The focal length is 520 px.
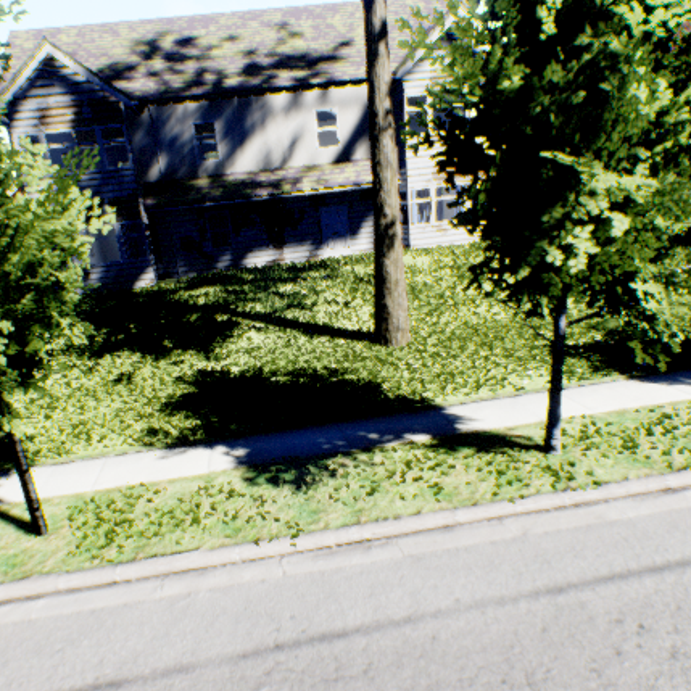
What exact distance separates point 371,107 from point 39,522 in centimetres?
1025

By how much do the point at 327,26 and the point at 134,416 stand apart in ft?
70.9

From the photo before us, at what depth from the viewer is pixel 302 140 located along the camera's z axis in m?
21.8

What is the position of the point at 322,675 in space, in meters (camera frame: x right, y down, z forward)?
(-0.20, 2.79, 4.21)

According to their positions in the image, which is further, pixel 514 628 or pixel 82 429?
pixel 82 429

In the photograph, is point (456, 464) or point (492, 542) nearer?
point (492, 542)

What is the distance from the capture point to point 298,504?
6.57m

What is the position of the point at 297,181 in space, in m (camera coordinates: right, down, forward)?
(-2.09, -6.69, 21.41)

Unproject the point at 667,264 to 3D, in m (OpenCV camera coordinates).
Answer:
(3.74, -0.92, 6.60)

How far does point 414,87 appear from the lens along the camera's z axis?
21286 millimetres

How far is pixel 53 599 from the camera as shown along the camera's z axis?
5.18 metres

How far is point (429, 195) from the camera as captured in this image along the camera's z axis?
73.7ft

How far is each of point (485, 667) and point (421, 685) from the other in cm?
57

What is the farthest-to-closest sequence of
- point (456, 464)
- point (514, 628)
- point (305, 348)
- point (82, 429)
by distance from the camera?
point (305, 348) → point (82, 429) → point (456, 464) → point (514, 628)

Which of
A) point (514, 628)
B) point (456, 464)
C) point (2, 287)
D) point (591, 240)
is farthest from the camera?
point (456, 464)

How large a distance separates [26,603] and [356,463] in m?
4.50

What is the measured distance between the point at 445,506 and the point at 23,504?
5.92 m

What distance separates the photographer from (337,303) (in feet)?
52.0

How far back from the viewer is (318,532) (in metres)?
5.98

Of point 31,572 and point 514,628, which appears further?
point 31,572

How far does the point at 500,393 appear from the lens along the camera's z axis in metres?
9.85

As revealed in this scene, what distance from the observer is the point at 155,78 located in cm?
2091

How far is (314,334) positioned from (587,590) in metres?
9.41
